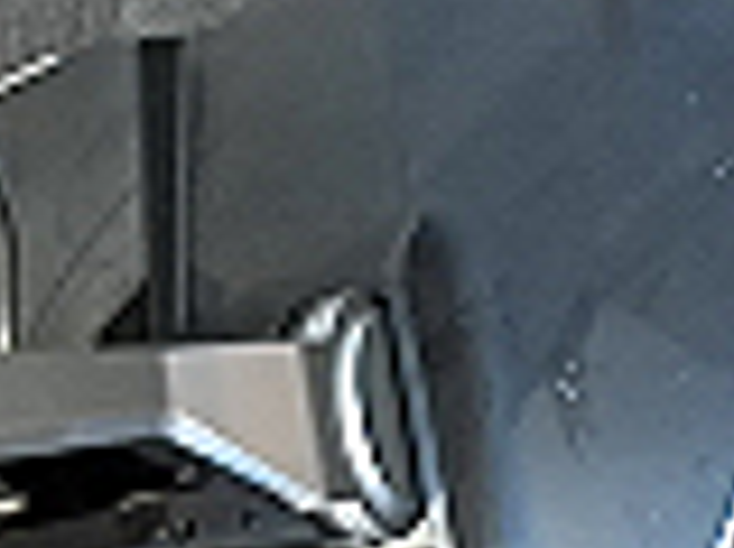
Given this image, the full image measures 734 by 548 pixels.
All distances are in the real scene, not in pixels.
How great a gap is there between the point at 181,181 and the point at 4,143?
0.15 m

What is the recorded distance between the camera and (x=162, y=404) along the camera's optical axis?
302 millimetres

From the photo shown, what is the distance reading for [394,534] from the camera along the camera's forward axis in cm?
39.3

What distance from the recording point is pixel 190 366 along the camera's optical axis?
1.040 ft

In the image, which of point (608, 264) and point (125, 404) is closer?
point (125, 404)

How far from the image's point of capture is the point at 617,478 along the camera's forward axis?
15.23 inches

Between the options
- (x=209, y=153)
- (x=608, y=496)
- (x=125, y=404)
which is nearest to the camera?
(x=125, y=404)

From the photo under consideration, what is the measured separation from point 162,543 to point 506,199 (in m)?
0.25

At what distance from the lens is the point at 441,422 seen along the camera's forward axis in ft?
1.43

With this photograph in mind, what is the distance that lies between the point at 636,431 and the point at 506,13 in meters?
0.25

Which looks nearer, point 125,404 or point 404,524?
point 125,404

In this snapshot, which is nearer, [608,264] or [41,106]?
[608,264]

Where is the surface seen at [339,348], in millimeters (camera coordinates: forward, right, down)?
(383, -12, 35)

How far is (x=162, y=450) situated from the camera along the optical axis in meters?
0.31

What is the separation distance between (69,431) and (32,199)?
1.311 feet

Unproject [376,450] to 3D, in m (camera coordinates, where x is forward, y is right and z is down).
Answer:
(0.378, 0.005, 0.083)

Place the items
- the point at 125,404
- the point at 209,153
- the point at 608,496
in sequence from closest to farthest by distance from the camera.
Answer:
the point at 125,404
the point at 608,496
the point at 209,153

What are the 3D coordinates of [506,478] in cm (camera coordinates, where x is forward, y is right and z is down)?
(41.3, 7.3, 10.7)

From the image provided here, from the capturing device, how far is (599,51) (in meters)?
0.44

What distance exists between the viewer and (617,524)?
0.38 metres

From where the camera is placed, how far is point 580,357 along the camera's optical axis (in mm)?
408

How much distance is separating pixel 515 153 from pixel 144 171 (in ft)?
0.88

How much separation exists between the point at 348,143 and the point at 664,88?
0.684ft
